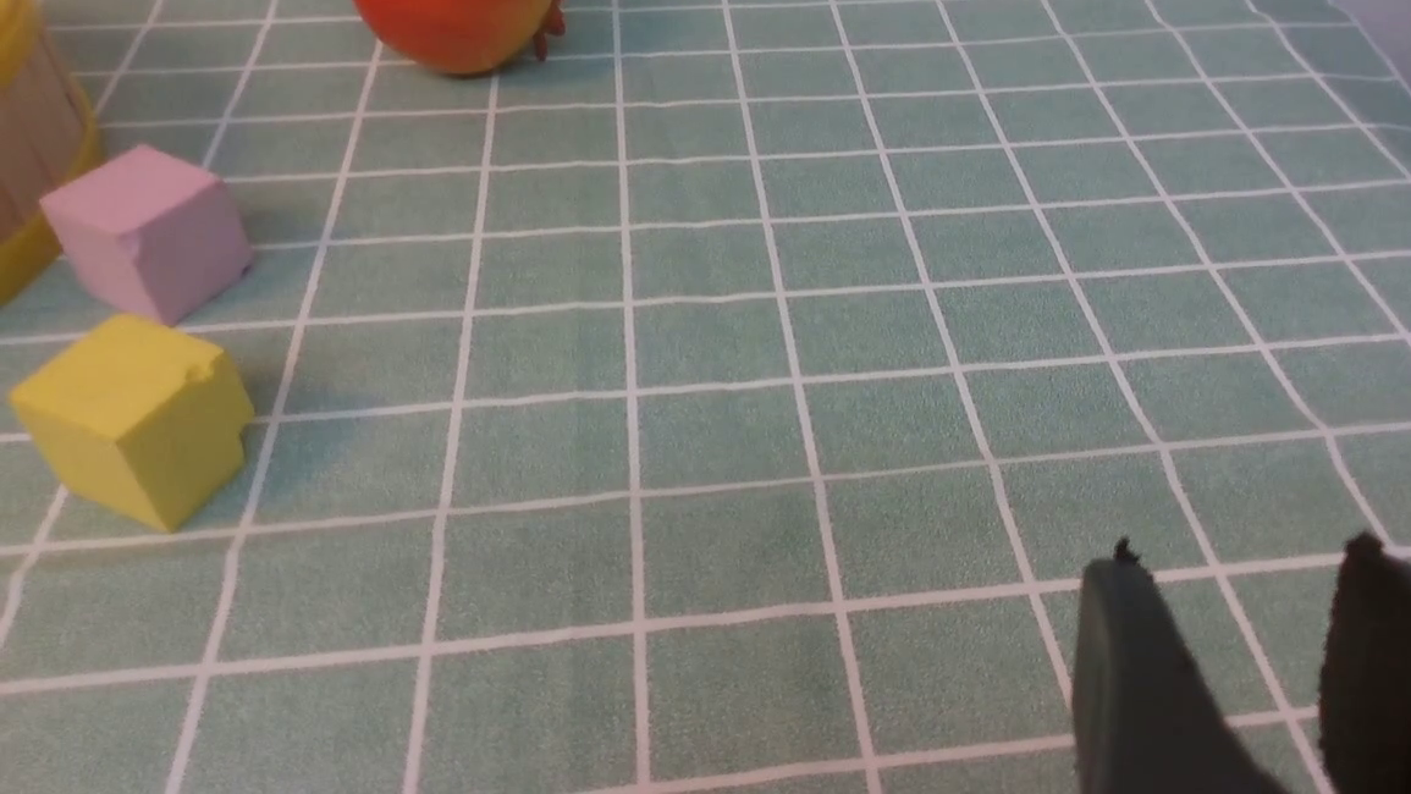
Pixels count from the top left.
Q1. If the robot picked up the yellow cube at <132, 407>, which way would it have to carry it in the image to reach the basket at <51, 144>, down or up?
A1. up

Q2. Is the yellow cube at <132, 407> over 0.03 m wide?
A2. Yes.

